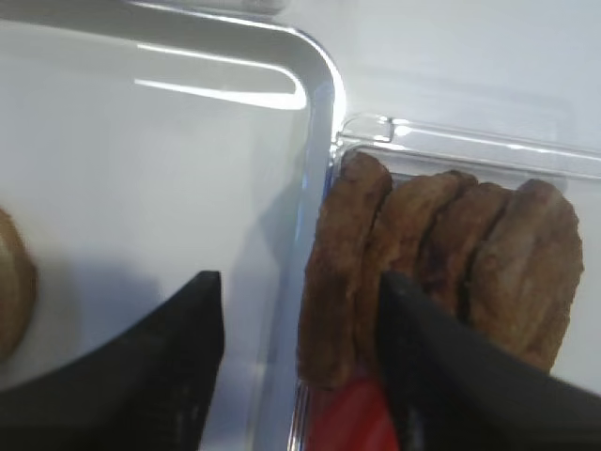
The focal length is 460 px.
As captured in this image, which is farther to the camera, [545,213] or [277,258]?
[277,258]

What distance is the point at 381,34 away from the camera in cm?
21.8

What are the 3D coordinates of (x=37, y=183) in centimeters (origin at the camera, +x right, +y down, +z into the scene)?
(-11.7, -1.2, 20.4)

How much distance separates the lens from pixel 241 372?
8.57 inches

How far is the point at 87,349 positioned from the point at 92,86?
118 millimetres

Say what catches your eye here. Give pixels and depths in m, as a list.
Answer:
- meat patties (437, 268): 0.162 m

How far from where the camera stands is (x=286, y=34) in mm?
190

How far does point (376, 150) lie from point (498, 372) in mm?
120

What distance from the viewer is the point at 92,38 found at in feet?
0.670

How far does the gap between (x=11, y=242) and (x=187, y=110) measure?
0.094 m

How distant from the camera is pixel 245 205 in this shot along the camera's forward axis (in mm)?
214

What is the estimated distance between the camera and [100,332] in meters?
0.210

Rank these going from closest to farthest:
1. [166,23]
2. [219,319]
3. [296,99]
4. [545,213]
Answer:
1. [219,319]
2. [545,213]
3. [166,23]
4. [296,99]

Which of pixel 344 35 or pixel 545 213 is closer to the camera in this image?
pixel 545 213

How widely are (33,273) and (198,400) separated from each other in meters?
0.145

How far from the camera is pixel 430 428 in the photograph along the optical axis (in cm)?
8.0

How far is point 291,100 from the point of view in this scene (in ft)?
0.702

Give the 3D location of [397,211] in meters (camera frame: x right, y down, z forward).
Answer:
(0.033, 0.000, 0.161)
